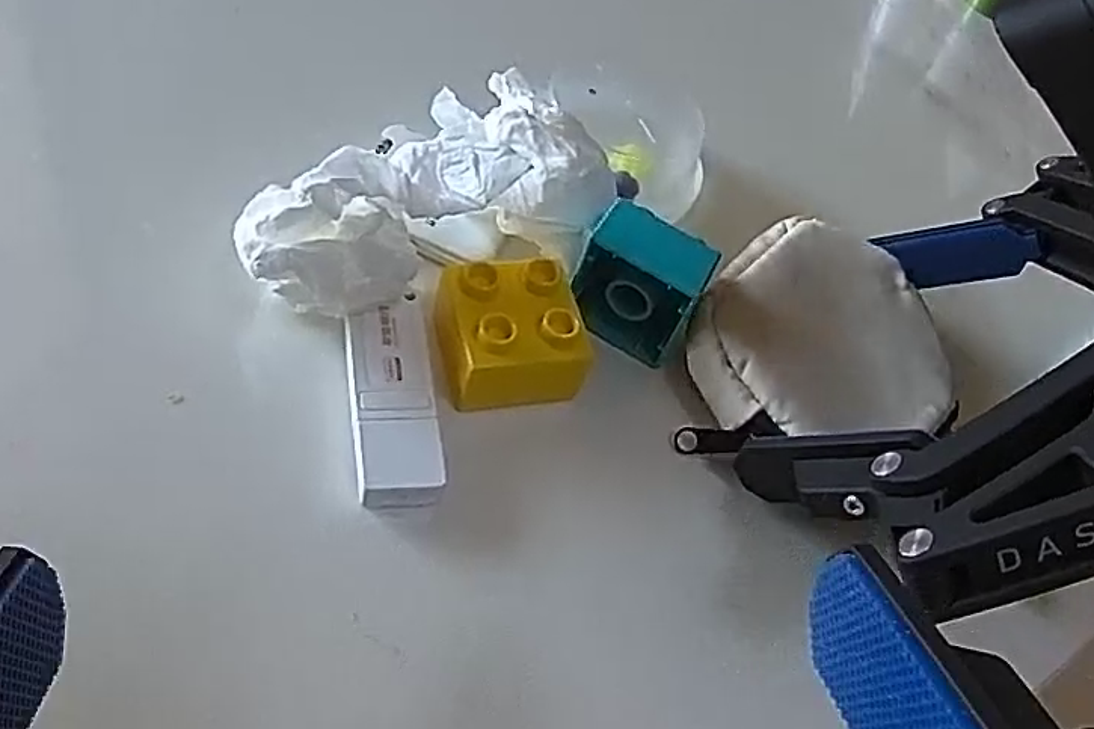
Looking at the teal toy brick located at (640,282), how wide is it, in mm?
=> 30
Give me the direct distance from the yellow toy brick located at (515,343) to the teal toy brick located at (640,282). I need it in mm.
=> 37
